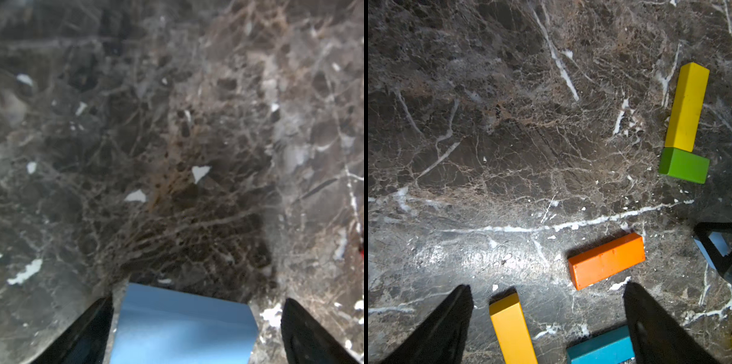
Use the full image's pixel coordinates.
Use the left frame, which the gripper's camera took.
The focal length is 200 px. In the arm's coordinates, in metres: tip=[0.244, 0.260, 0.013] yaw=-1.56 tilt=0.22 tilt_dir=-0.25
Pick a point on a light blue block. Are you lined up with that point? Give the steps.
Light blue block: pixel (183, 324)
Where the gripper would land: (196, 302)
Error right in the picture: about -0.005 m
Error up in the picture: about 0.004 m
Picture right, in the arm's axes = (cos(yaw), sin(yaw)) = (cos(-1.56), sin(-1.56)) = (0.011, -1.000)
Picture up, in the arm's axes = (-sin(yaw), cos(yaw)) = (1.000, 0.011)
Move = error right * picture right + error up * picture up = -0.005 * (0.011, -1.000) + 0.004 * (1.000, 0.011) = (0.004, 0.005) m
Goal = tip + move = (0.244, 0.260) + (0.004, 0.005) = (0.248, 0.265) m
Length of the move = sqrt(0.004^2 + 0.005^2) = 0.006 m
Lined up (within 0.02 m)? 0.006 < 0.02, so yes
